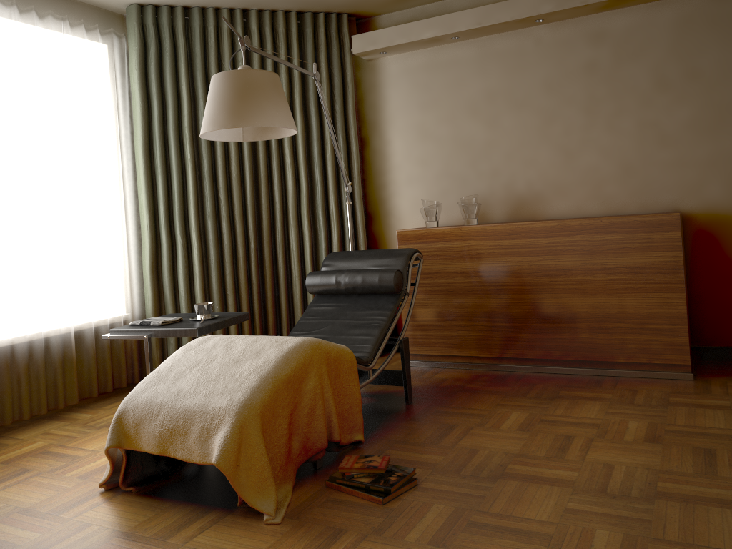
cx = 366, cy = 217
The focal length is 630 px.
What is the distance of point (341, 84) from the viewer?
4511 mm

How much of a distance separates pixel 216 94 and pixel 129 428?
1.43 meters

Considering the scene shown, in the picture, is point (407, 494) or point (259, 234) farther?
point (259, 234)

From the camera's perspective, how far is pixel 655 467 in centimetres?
230

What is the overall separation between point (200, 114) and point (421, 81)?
156 centimetres

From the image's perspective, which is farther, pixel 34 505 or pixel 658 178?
pixel 658 178

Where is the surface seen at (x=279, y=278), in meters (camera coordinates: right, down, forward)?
(-0.61, 0.42, 4.41)

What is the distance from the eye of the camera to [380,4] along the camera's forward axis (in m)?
4.41

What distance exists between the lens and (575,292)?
3634mm

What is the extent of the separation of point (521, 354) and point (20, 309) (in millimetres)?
2830

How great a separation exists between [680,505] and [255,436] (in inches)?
54.9

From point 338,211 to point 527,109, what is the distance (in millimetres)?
1457

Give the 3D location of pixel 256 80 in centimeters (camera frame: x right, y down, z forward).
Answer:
(-48, -61, 280)

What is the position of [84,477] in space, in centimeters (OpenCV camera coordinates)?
(-116, 107, 260)

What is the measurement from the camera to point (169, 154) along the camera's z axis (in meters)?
4.16

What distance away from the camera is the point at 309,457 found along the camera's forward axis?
2.45m

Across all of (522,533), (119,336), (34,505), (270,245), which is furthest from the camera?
(270,245)

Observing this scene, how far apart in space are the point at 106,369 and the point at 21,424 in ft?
1.81

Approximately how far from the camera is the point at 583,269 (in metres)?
3.61

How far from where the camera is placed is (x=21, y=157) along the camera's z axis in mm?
3469

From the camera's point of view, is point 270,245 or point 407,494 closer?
point 407,494

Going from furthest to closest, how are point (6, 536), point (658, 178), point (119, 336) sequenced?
1. point (658, 178)
2. point (119, 336)
3. point (6, 536)

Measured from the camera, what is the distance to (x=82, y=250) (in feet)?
12.3
